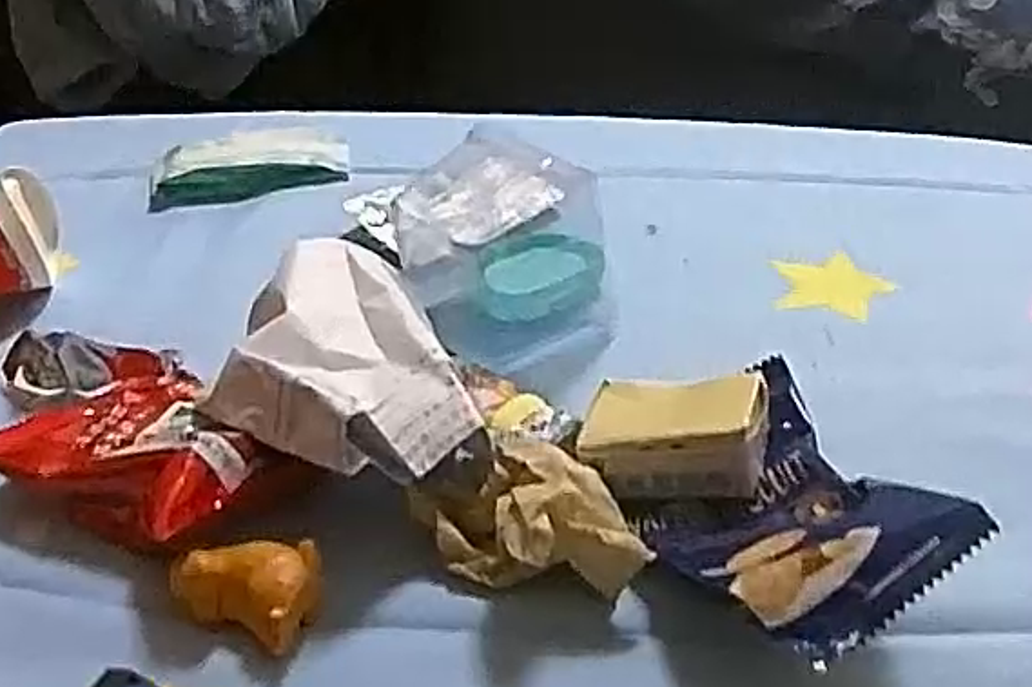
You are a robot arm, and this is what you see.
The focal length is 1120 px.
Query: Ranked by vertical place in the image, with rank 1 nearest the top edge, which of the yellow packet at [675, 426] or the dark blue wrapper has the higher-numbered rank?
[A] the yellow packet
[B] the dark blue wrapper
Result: [B]
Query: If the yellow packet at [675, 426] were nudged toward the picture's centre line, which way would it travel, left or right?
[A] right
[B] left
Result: [B]
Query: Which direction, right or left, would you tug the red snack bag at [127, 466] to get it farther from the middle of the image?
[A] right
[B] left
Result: [B]
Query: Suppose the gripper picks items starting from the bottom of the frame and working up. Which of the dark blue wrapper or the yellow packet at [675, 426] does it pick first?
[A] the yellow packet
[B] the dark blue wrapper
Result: [B]
